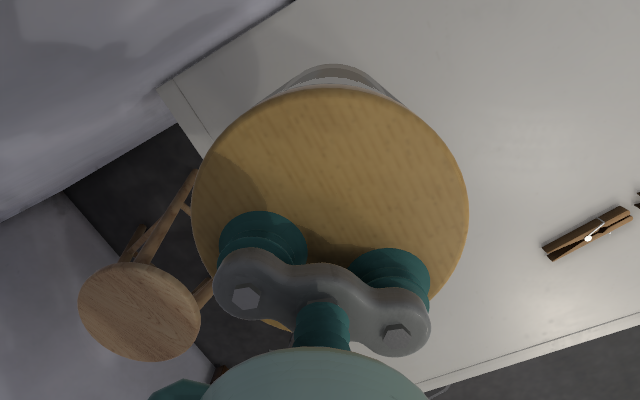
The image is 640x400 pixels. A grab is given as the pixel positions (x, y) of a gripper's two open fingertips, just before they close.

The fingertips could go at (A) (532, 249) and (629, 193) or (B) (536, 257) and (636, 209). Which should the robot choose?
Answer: B

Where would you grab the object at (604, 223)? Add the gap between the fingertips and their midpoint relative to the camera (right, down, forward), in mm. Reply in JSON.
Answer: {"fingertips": [[575, 218], [592, 247]], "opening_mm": 37, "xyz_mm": [237, 30, 316]}

